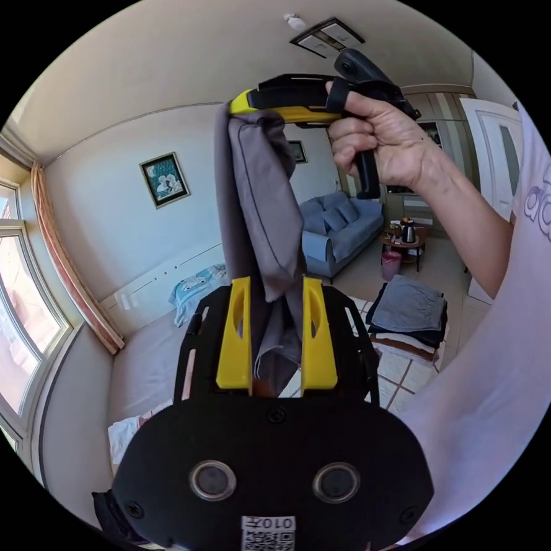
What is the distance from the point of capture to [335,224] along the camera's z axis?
4367mm

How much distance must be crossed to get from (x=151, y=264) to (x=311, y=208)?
3.86 meters

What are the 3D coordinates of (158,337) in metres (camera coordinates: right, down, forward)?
(-1.725, 0.903, 2.110)

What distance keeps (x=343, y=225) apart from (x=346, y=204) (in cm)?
89.4

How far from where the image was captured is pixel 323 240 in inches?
123.82

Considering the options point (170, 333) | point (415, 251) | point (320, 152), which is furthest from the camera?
point (320, 152)

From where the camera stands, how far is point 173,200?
2.64m

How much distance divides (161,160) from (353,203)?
5287 millimetres

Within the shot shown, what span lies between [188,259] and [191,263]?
9.0cm

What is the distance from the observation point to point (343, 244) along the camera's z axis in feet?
11.56

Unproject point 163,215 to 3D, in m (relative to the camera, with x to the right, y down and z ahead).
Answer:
(-1.964, -1.062, 2.581)

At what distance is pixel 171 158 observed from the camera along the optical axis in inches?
95.18

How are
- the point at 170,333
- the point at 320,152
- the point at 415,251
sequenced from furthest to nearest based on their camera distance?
the point at 320,152
the point at 415,251
the point at 170,333

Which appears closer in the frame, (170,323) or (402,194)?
(170,323)

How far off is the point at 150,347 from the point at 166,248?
168.6 cm

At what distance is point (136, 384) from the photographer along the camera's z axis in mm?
1352

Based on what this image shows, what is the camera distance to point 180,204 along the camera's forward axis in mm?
2731

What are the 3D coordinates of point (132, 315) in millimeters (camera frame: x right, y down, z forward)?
(-2528, 693, 2388)

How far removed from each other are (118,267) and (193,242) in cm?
146.8

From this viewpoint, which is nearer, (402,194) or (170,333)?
(170,333)

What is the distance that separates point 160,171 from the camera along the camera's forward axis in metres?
2.37

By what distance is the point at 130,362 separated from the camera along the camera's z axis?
1.71 meters

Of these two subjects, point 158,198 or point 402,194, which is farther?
point 402,194
